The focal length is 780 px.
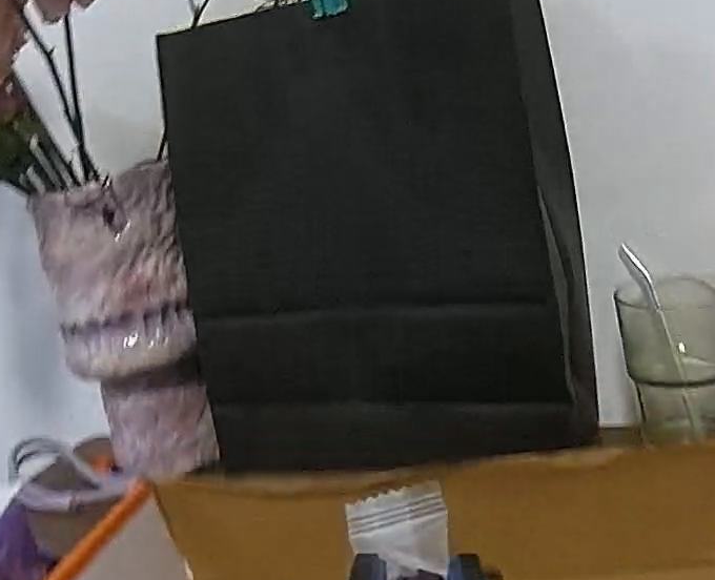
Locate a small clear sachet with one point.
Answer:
(397,525)

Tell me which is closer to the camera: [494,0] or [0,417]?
[494,0]

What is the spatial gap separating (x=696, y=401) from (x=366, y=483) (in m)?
0.23

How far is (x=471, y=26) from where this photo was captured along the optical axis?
1.351ft

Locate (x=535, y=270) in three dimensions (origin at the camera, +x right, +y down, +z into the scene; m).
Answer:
(0.099, -0.012, 0.428)

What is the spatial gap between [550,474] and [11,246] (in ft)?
2.04

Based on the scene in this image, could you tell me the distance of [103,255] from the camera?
550mm

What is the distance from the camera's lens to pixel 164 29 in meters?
0.61

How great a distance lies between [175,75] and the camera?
50.5 cm

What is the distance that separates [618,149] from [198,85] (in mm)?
284

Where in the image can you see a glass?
[681,357]

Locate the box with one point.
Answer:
[466, 504]

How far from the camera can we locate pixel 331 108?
472 mm

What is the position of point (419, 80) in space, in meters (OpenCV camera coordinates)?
(0.034, -0.122, 0.440)

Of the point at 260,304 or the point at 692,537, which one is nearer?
the point at 692,537

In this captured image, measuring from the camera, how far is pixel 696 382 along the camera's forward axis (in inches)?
18.12

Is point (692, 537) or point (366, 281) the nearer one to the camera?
point (692, 537)

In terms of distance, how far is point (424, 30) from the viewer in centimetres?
43.0

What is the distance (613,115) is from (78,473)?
20.39 inches

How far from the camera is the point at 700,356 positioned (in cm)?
45.7
